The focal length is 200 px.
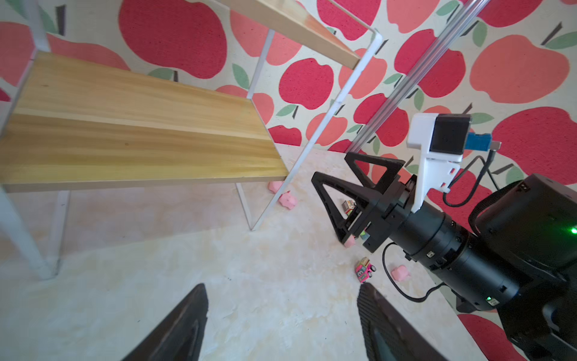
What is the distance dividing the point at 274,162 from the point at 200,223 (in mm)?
183

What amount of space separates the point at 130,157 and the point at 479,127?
809 mm

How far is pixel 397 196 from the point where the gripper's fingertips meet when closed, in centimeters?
16.4

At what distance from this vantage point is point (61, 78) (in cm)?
23.4

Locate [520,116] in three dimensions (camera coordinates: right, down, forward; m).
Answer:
(0.597, -0.140, 0.509)

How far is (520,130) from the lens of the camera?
0.51 meters

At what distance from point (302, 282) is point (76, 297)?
33.2cm

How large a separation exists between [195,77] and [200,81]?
0.045ft

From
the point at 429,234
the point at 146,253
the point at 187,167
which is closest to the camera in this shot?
the point at 429,234

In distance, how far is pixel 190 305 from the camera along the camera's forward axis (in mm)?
78

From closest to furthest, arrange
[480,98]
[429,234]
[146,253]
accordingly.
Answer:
[429,234], [146,253], [480,98]

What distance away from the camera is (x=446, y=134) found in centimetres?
18.1

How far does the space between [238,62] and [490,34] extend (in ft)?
2.28

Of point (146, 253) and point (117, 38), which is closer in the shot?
point (146, 253)

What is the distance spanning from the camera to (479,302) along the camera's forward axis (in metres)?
0.20

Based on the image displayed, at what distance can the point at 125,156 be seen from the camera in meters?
0.21

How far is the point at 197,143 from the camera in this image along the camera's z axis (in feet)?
0.89

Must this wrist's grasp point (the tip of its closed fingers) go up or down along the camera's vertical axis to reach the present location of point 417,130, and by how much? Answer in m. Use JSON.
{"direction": "up", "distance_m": 0.092}

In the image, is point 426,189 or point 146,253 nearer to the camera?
point 426,189

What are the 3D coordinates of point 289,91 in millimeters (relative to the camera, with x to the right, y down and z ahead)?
(15, -230, 587)

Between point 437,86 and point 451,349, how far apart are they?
0.68 m

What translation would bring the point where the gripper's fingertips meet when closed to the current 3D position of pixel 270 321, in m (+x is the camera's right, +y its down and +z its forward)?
(-0.022, 0.170, 0.234)

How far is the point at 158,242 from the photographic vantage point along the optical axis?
1.065 feet

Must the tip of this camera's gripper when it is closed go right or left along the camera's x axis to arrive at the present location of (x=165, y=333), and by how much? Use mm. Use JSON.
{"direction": "left", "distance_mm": 37}

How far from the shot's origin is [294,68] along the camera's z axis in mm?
544

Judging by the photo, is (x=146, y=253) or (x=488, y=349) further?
(x=488, y=349)

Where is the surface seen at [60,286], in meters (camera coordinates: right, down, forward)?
(-0.272, 0.126, 0.245)
